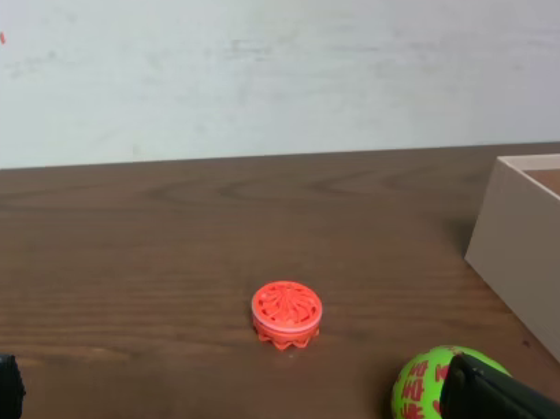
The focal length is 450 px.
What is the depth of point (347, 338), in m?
0.332
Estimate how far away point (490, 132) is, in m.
0.635
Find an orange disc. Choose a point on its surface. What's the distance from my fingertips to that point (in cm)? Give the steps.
Where the fingertips would meet: pixel (220, 378), depth: about 9.5 cm
Orange disc: pixel (285, 303), depth: about 33.3 cm
Forward = object depth - fingertip depth = 33.3 - 9.5 = 23.8 cm
Right of the fingertips: about 4.6 cm
Down from the fingertips: about 2.8 cm
Straight-line distance = sqrt(forward^2 + right^2 + down^2) = sqrt(23.8^2 + 4.6^2 + 2.8^2) = 24.4 cm
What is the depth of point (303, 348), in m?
0.325
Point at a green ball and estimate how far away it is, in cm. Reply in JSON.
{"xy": [419, 382], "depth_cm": 23.2}
